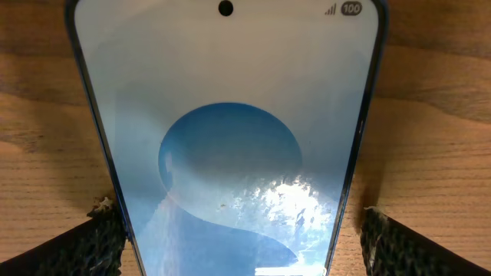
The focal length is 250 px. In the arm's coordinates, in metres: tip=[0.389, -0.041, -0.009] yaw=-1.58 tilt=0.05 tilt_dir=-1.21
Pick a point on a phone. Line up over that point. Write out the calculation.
Phone: at (229, 81)
Going straight down, the gripper lands at: (244, 226)
Gap right in the image ~ -0.005 m
Gap up in the image ~ 0.057 m
Image right, in the arm's axes = (cos(yaw), sin(yaw)) = (cos(-1.58), sin(-1.58)) = (-0.009, -1.000)
Image up, in the arm's axes = (-sin(yaw), cos(yaw)) = (1.000, -0.009)
Move = gap right * image right + gap up * image up = -0.005 * (-0.009, -1.000) + 0.057 * (1.000, -0.009) = (0.057, 0.004) m
Target = tip + move = (0.389, -0.041) + (0.057, 0.004) = (0.446, -0.037) m
Length of the move = sqrt(0.057**2 + 0.004**2) = 0.057 m
Already lined up (within 0.02 m)? 0.057 >= 0.02, so no
